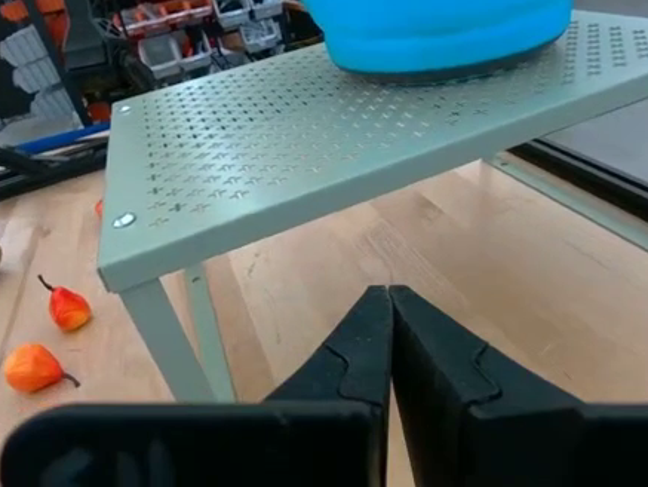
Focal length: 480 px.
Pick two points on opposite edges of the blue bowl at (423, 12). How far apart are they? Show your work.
Actual span ≈ 13.1 cm
Edge pixels: (314, 19), (570, 5)
Span in the image = √((570 − 314)² + (19 − 5)²) = 256 px
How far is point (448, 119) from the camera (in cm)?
21.5
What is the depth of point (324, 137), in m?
0.223
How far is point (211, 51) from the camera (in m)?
2.271
